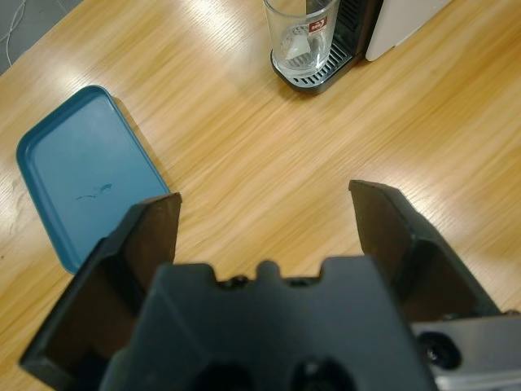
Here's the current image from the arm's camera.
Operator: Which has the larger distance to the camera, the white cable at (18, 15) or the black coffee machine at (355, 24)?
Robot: white cable
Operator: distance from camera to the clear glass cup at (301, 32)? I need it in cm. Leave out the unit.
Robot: 22.2
